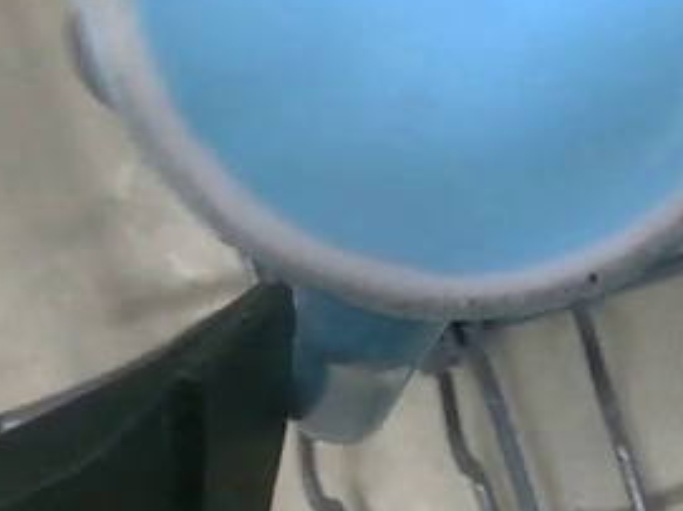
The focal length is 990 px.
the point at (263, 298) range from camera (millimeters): 141
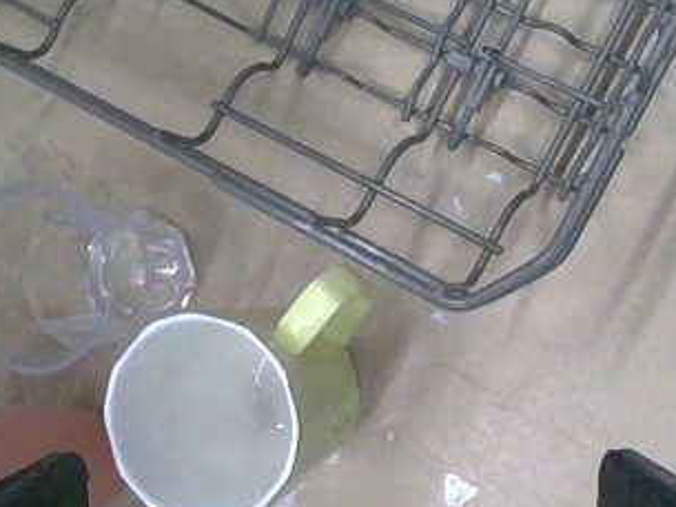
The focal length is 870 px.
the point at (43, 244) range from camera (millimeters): 486
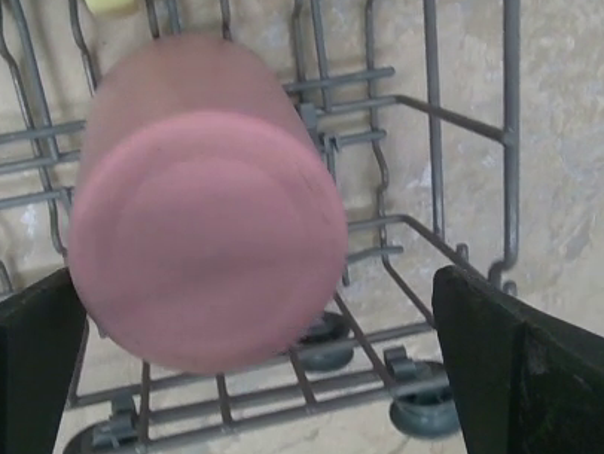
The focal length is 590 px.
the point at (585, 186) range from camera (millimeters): 309
